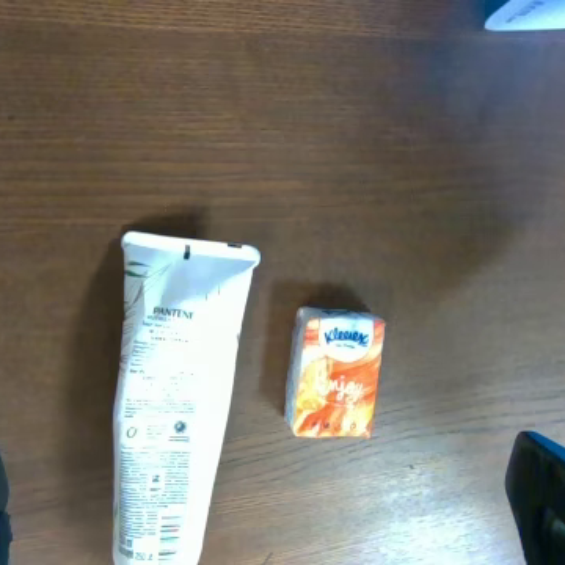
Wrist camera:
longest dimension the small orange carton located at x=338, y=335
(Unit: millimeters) 76
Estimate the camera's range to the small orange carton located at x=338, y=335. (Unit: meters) 0.299
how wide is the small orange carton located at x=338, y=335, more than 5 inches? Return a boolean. false
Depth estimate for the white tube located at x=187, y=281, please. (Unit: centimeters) 26.8
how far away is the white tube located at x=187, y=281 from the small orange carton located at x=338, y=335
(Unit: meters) 0.094
